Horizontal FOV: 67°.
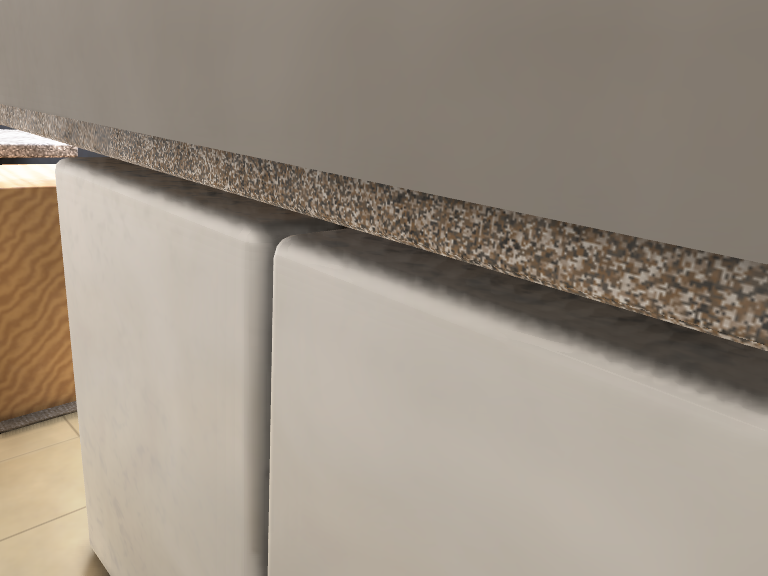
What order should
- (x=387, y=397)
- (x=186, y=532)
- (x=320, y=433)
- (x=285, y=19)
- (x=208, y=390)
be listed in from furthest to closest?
1. (x=186, y=532)
2. (x=208, y=390)
3. (x=320, y=433)
4. (x=387, y=397)
5. (x=285, y=19)

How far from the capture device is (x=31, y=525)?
1356 mm

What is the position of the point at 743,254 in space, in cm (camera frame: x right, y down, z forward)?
(13.3, -1.2, 21.6)

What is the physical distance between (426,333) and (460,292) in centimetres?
4.2

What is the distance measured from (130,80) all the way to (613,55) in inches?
18.70

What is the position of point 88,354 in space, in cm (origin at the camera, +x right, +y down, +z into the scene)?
(-54.3, 12.2, 107.3)

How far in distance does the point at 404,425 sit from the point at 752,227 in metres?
0.336

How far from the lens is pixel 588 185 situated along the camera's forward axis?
0.832 ft

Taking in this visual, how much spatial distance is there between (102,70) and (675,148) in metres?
0.575

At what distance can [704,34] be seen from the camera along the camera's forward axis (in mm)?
213

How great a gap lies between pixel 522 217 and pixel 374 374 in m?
0.229

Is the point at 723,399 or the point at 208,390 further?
the point at 208,390

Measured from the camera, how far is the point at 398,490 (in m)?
0.515

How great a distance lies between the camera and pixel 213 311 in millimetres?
704

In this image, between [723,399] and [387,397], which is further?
[387,397]

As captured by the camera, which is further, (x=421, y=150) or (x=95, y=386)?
(x=95, y=386)

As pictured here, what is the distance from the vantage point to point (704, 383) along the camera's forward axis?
33.2cm

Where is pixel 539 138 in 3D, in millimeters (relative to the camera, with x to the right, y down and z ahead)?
(71, -68, 266)

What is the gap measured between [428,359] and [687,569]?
216mm

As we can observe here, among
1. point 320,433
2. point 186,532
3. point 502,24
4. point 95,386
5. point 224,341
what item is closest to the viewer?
point 502,24

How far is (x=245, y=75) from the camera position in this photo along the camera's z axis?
42.2 centimetres

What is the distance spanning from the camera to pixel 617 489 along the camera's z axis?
36.6cm

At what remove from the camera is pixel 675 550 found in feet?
1.134
